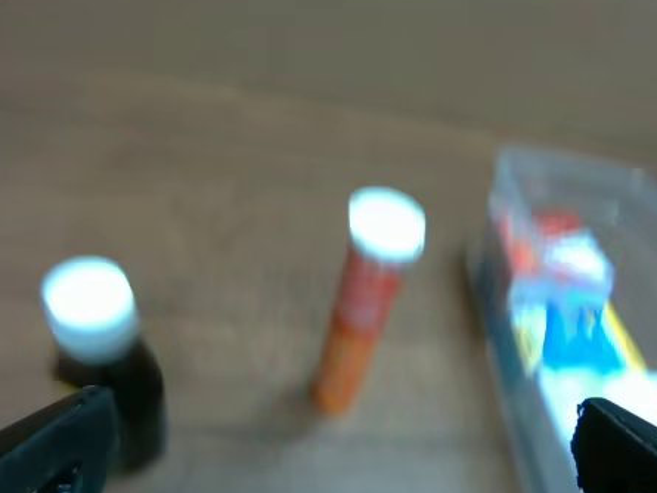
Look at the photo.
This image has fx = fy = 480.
### Depth estimate for the spot at (267, 117), please.
A) 1.789 m B) 0.562 m C) 0.315 m D) 1.002 m
B

### what is distance of the spot at (610, 393) to the camera
A) 0.161 m B) 0.284 m
B

### What's the spatial distance between the spot at (173, 37) and the spot at (631, 480)?
A) 0.620 m B) 1.019 m
A

### The spot at (338, 254) is how far from the camera?
A) 0.824 m B) 0.399 m
B

### I need to know: is the spot at (631, 480) over 0.16 m from the camera?
A) Yes B) No
B

### How far does the spot at (95, 89) lie from the point of view of this shot?
A) 1.110 m B) 2.277 m C) 0.541 m
C

### depth of the spot at (278, 182)
A) 0.796 m B) 1.363 m C) 0.465 m D) 0.272 m
C

### Check whether the distance from the camera to the spot at (173, 37) is below 0.8 m.
A) Yes B) No
A

